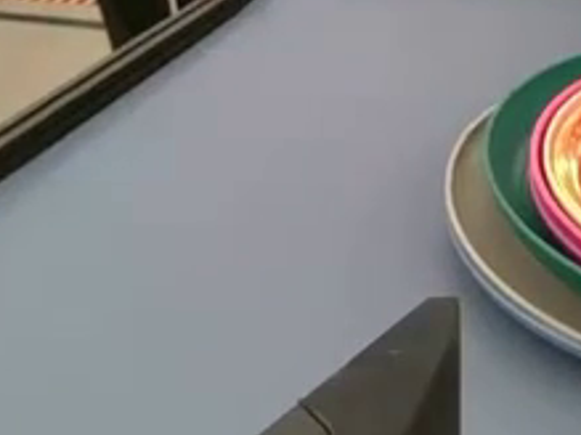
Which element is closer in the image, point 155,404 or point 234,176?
point 155,404

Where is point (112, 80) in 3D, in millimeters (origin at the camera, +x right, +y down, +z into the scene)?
(-108, -87, 577)

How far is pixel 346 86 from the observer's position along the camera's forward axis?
1.812ft

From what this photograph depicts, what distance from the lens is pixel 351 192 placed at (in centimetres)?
44.6

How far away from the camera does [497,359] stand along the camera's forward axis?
322mm

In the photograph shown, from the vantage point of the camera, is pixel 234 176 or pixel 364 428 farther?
pixel 234 176

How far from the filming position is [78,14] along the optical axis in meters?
3.246

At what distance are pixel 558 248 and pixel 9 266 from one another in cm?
25.2

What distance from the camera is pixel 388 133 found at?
49.5 centimetres

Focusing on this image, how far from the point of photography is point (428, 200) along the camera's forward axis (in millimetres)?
430

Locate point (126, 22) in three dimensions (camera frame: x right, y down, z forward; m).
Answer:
(-0.300, -0.371, 1.724)

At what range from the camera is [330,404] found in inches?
2.98

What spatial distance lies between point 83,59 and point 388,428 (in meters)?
2.941

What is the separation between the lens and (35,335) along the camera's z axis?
0.382 m

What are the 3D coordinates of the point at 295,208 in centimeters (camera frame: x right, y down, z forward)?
(0.4, -0.5, 44.0)

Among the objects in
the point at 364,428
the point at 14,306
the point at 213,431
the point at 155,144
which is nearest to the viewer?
the point at 364,428

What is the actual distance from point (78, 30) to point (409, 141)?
2811mm

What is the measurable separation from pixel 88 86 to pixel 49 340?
0.228m

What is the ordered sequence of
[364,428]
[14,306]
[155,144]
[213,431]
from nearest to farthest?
1. [364,428]
2. [213,431]
3. [14,306]
4. [155,144]

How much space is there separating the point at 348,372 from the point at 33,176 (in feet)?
1.445

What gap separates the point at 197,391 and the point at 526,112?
202 mm

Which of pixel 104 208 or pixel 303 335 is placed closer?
pixel 303 335

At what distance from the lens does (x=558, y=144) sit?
37.0cm
